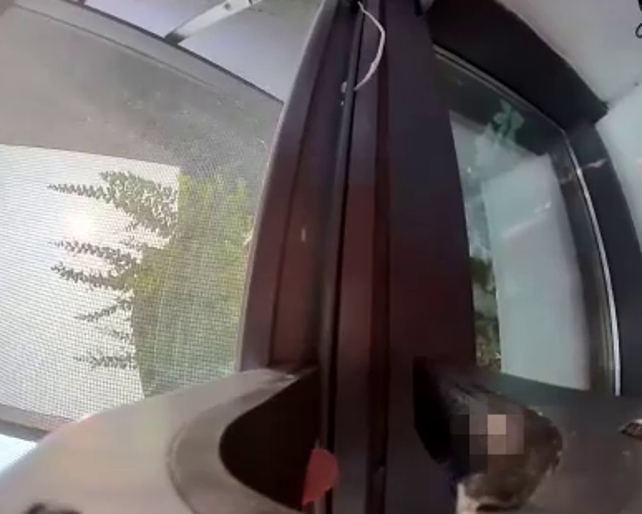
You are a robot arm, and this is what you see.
From the camera's viewpoint, the farther of point [211, 85] and point [311, 85] is point [211, 85].
Point [594, 150] sits 34.6 centimeters from the camera.
Point [508, 113] has a depth from the camera of 42.7 centimeters.
